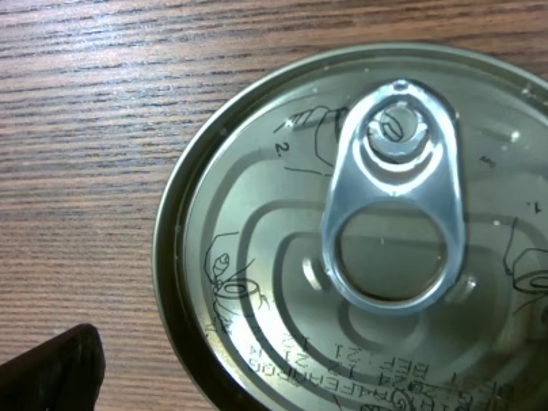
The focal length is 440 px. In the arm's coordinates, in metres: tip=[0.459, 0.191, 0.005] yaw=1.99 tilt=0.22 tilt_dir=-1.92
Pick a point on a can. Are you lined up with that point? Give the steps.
Can: pixel (410, 248)
Going straight down, the gripper lands at: (313, 347)
Error right in the picture ~ 0.019 m
Error up in the picture ~ 0.030 m
Picture right, in the arm's axes = (cos(yaw), sin(yaw)) = (cos(1.99), sin(1.99)) = (-0.407, 0.913)
Picture up, in the arm's axes = (-sin(yaw), cos(yaw)) = (-0.913, -0.407)
Move = error right * picture right + error up * picture up = 0.019 * (-0.407, 0.913) + 0.030 * (-0.913, -0.407) = (-0.035, 0.005) m
Target = tip + move = (0.459, 0.191) + (-0.035, 0.005) = (0.424, 0.196) m
Distance to move = sqrt((-0.035)**2 + 0.005**2) = 0.035 m
Lined up (within 0.02 m)? 0.035 >= 0.02, so no
